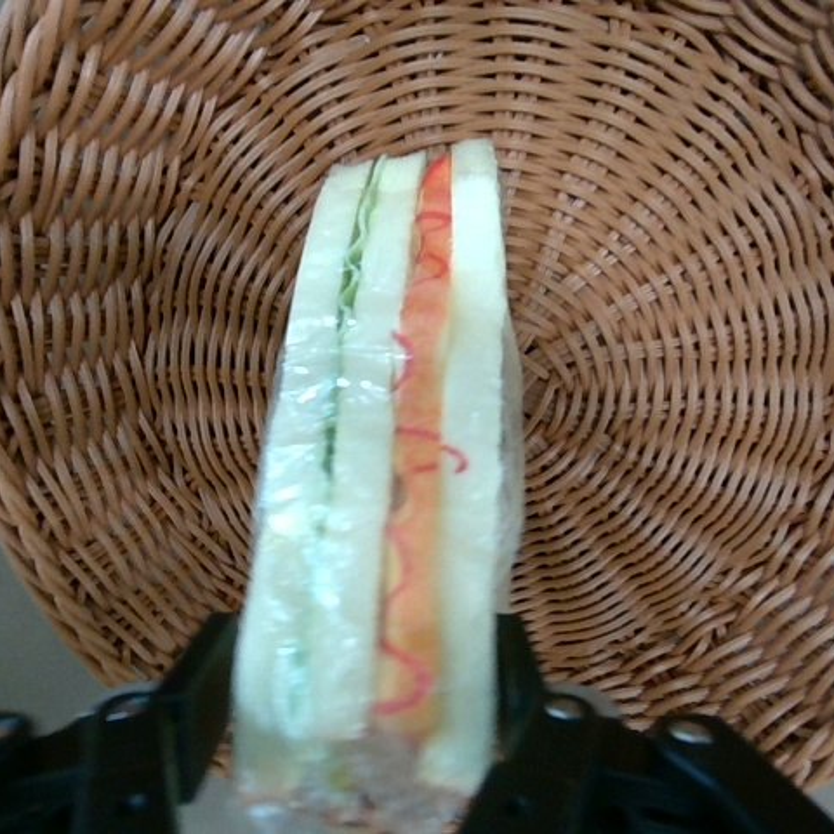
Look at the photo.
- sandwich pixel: x=362, y=730
